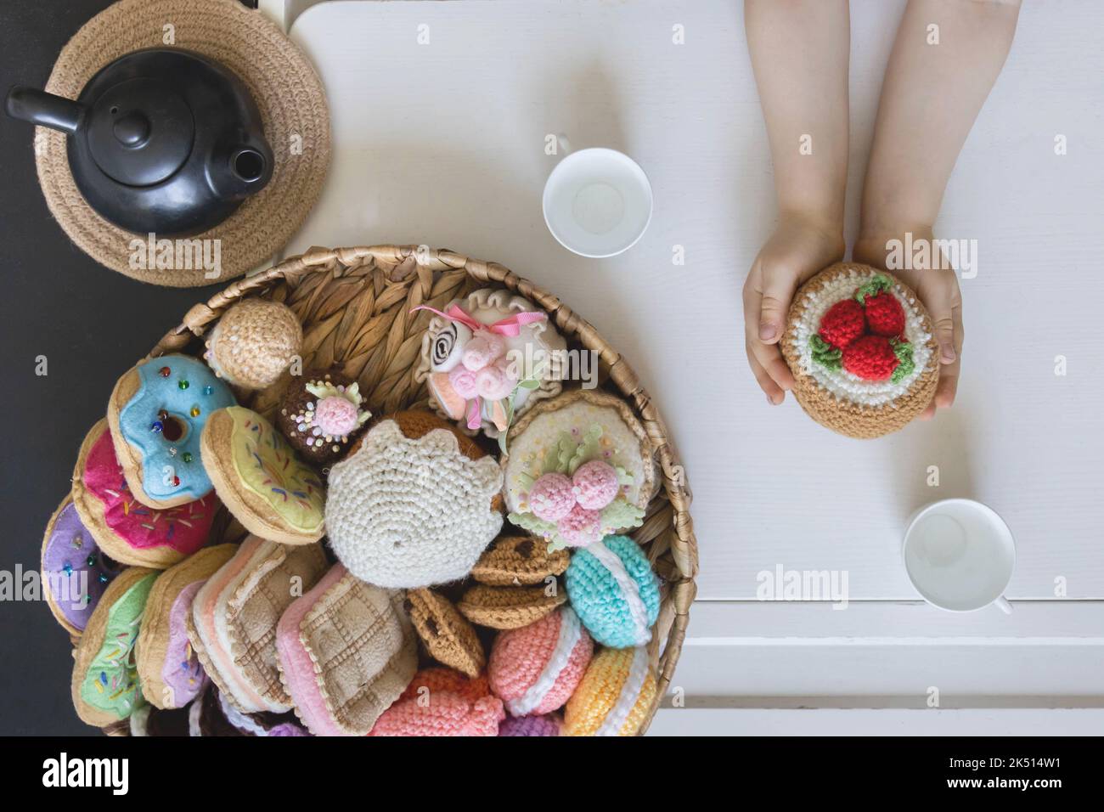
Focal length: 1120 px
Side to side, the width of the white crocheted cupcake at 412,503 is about 10.0 cm.
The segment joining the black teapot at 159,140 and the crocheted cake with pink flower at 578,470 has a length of 30.9 cm.
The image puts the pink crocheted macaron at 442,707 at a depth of 63.7 cm.
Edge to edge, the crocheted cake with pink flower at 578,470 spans 8.9 cm.
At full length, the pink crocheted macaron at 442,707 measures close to 6.8 cm.
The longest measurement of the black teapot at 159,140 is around 15.9 cm.
